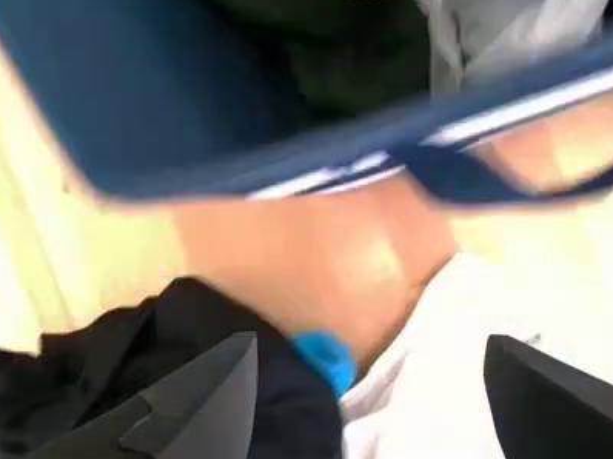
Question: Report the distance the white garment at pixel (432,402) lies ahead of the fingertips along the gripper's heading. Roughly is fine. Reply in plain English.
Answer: 21 cm more.

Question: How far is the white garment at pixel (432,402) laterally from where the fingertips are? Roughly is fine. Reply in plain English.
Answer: About 6 cm right, I think.

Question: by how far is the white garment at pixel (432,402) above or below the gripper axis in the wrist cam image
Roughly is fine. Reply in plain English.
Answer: Just 16 cm down.

